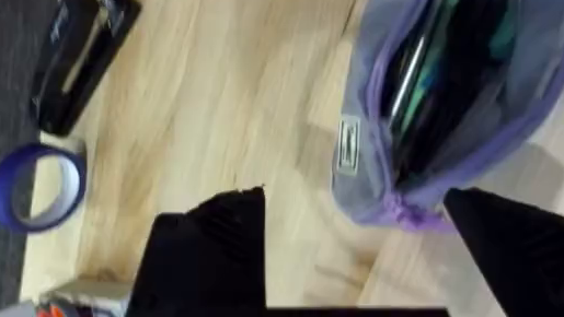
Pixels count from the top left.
Tell me the distance between the camera and the bag at 465,87. I need it in millimetres. 261 mm
Could you estimate how far the pens at 433,66 is from the camera (millimetres)? 257 mm
Work out how far the spot at 275,121 is from the camera's viewpoint. I need it in millimetres. 353 mm
The spot at 522,20 and the spot at 326,261: how much farther off is the second one (millimetres)? 127 mm
please estimate depth for the spot at 257,61
I need it in millimetres. 351 mm
